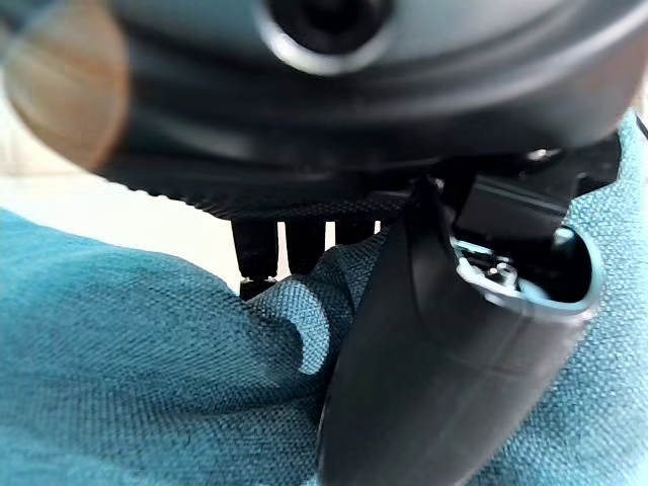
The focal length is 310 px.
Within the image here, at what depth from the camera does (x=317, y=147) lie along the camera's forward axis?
6.1 cm

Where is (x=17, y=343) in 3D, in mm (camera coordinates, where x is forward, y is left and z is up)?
(74, 79, -22)

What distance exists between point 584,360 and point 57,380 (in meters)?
0.13

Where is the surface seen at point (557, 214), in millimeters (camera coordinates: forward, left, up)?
(66, -47, 9)

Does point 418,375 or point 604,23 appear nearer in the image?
point 604,23

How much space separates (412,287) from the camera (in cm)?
6.5

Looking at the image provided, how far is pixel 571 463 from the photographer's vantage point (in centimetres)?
7.5

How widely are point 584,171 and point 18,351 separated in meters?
0.14

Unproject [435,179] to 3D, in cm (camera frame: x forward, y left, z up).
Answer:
(6.7, -2.1, 1.6)

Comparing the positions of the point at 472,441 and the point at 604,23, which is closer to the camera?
the point at 604,23

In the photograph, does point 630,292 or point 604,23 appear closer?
point 604,23

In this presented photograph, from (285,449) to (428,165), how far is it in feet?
0.25

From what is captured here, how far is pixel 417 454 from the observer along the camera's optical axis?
0.239 ft

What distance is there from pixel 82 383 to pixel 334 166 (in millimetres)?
86

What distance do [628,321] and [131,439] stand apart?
0.13 metres

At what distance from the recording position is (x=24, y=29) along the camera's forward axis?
0.150 ft

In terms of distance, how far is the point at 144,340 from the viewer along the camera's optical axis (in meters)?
0.08

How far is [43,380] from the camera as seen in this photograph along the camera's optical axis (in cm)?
7.6

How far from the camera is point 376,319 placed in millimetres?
76

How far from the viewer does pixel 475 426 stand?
0.07 metres
